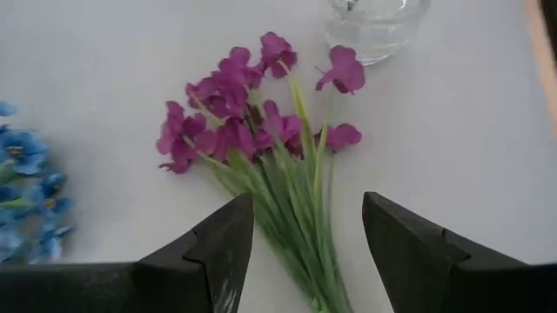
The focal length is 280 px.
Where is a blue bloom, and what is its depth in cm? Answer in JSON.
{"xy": [23, 148], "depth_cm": 20.1}
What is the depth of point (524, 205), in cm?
19.3
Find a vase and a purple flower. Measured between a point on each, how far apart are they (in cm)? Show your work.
Vase: at (368, 25), depth: about 18.5 cm
Purple flower: at (277, 51), depth: about 22.6 cm
Difference in the image plane: about 6.1 cm
Depth difference = 22.6 - 18.5 = 4.1 cm
Straight-line distance = sqrt(difference in the image plane^2 + depth difference^2) = sqrt(6.1^2 + 4.1^2) = 7.3 cm
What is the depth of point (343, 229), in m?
0.196
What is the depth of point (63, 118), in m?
0.234
